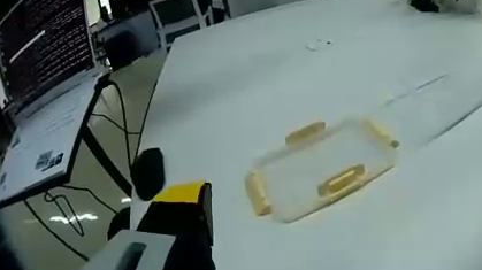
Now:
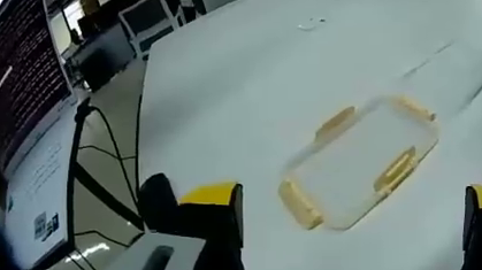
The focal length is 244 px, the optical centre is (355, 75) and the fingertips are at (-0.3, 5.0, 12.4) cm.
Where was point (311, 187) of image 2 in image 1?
[270, 181]
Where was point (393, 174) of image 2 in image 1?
[337, 184]
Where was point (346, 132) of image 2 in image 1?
[315, 145]
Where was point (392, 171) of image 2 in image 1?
[336, 182]
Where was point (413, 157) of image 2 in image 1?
[362, 175]
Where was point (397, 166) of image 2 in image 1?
[341, 178]
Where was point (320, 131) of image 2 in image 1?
[289, 138]
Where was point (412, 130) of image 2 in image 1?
[371, 152]
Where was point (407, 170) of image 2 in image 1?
[354, 185]
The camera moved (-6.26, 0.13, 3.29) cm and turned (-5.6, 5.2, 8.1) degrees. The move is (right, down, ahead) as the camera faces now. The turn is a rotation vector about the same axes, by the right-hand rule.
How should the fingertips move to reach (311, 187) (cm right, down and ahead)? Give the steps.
Same point in image 1: (270, 181)
Lens distortion: too large to triangulate
Estimated depth ≈ 24.2 cm
Right of the camera ≈ -4.7 cm
Down from the camera ≈ 12.1 cm
From the fingertips = (right, down, depth) - fingertips = (-4.7, 12.1, 24.2) - (-0.3, 5.0, 12.4) = (-4.4, 7.1, 11.8) cm
Between the fingers? no
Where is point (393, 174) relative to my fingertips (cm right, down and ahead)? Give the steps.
Same point in image 1: (337, 184)
Lens distortion: small
With the camera's turn undone = (337, 184) rotated by (5.6, -5.2, -8.1) degrees = (329, 160)
Disparity in x = 329 - 393 = -64 px
Pixels from centre = 329 - 355 = -26 px
Depth = (focal length · move right - pixels from centre · move ahead) / disparity = (244 · (-6.26) - (-26) · 3.29) / (-64) = (-1527.44 - (-85.54)) / (-64) = -1441.9 / (-64) = 22.5 cm
Right of the camera ≈ 3.8 cm
Down from the camera ≈ 9.8 cm
From the fingertips = (right, down, depth) - fingertips = (3.8, 9.8, 22.5) - (-0.3, 5.0, 12.4) = (4.1, 4.8, 10.1) cm
Between the fingers? no
